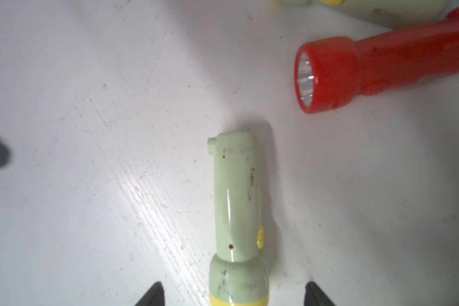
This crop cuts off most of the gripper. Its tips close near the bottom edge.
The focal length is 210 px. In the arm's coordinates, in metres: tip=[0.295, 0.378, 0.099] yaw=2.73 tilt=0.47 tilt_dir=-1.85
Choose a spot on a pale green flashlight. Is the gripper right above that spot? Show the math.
Pale green flashlight: at (239, 222)
Where the gripper would land: (241, 250)
Gap right in the image ≈ -0.002 m
Gap up in the image ≈ 0.019 m
Image right, in the arm's axes = (cos(yaw), sin(yaw)) = (cos(2.73), sin(2.73)) = (-0.916, 0.400)
Image up, in the arm's axes = (-sin(yaw), cos(yaw)) = (-0.400, -0.916)
Move = gap right × image right + gap up × image up = -0.002 × (-0.916, 0.400) + 0.019 × (-0.400, -0.916) = (-0.006, -0.018) m
Target = tip + move = (0.295, 0.378) + (-0.006, -0.018) = (0.289, 0.360) m
Distance to move = √((-0.006)² + (-0.018)²) = 0.019 m
Lined up (within 0.02 m)? 0.019 < 0.02, so yes
